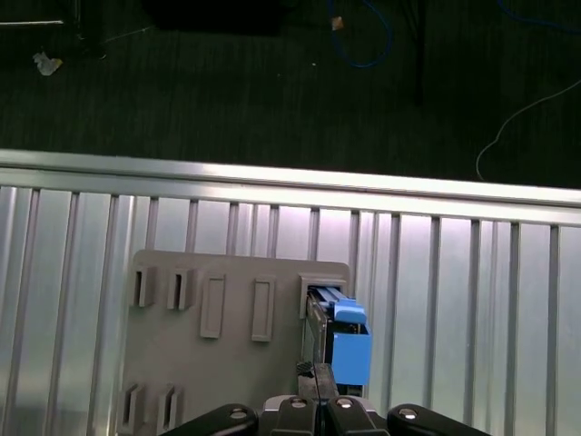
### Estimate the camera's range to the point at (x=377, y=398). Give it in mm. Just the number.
342

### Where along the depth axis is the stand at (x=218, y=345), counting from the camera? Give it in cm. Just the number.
34

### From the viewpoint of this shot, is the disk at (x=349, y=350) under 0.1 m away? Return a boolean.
False

